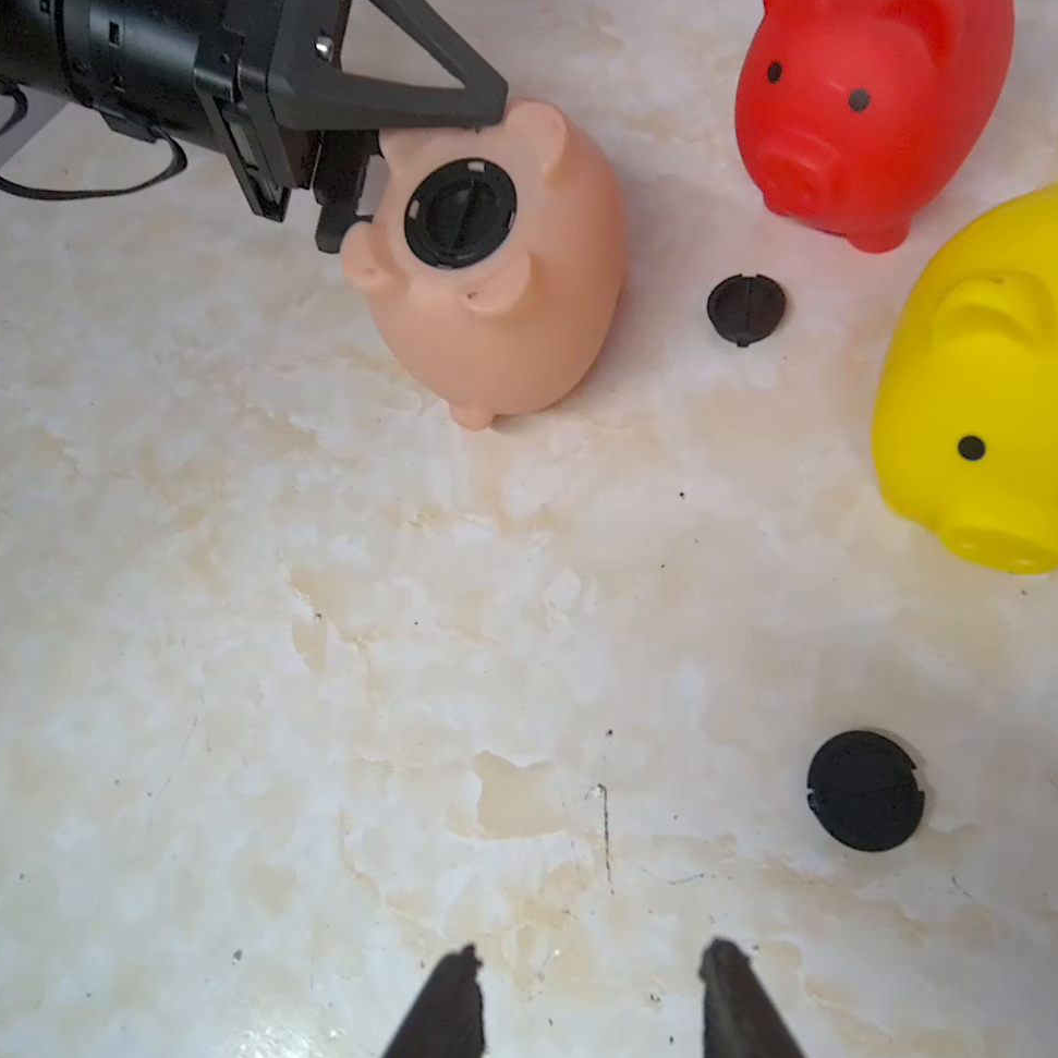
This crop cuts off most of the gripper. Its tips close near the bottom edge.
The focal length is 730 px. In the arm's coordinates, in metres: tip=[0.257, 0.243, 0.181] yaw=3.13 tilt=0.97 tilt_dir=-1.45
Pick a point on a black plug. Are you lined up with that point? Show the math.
Black plug: pixel (460, 213)
Going straight down, the gripper lands at: (681, 997)
Gap right in the image ≈ -0.064 m
Gap up in the image ≈ 0.238 m
Image right, in the arm's axes = (cos(yaw), sin(yaw)) = (cos(3.13), sin(3.13)) = (-1.000, 0.012)
Image up, in the arm's axes = (-sin(yaw), cos(yaw)) = (-0.012, -1.000)
Move = gap right × image right + gap up × image up = -0.064 × (-1.000, 0.012) + 0.238 × (-0.012, -1.000) = (0.061, -0.239) m
New position = tip + move = (0.257, 0.243) + (0.061, -0.239) = (0.318, 0.004) m
Distance to move = √(0.061² + (-0.239)²) = 0.247 m
Lined up (within 0.02 m)? 0.247 ≥ 0.02, so no
